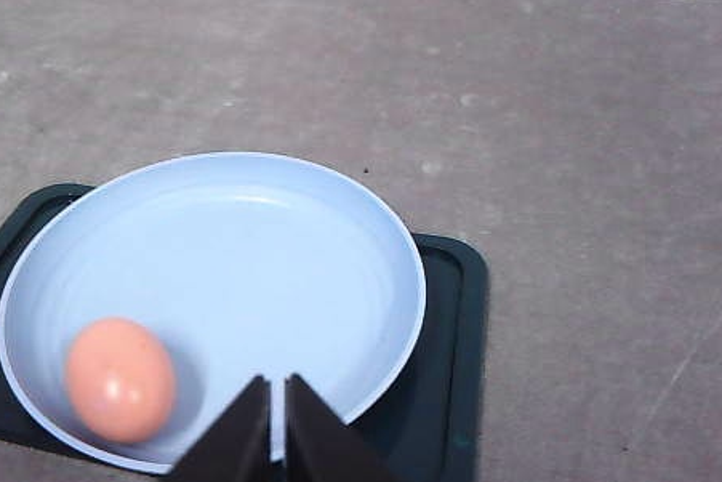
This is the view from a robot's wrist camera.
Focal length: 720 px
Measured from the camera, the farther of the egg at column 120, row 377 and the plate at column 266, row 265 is the plate.
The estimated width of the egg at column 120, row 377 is 5 cm.
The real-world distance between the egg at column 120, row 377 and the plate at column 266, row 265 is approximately 11 cm.
